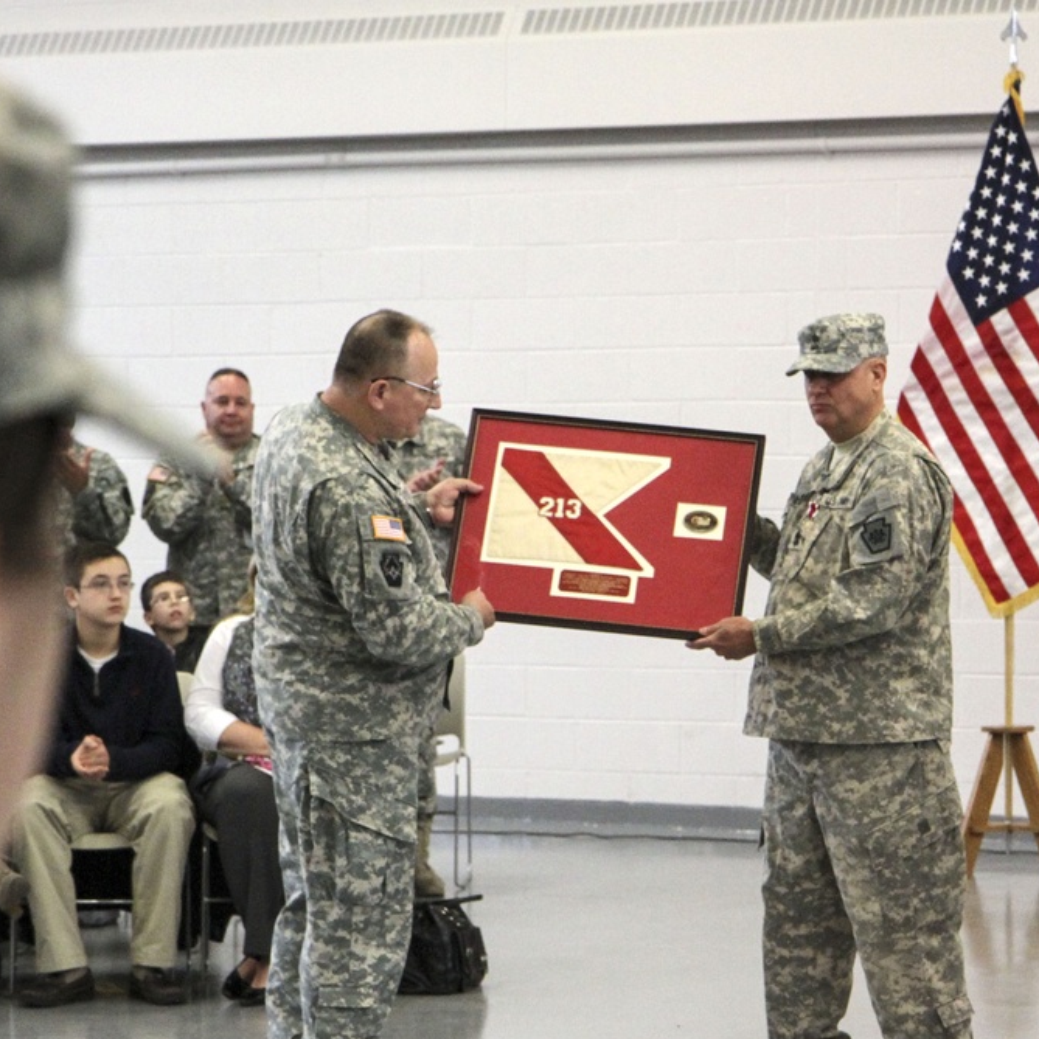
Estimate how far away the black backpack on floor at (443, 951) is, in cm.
1114.8
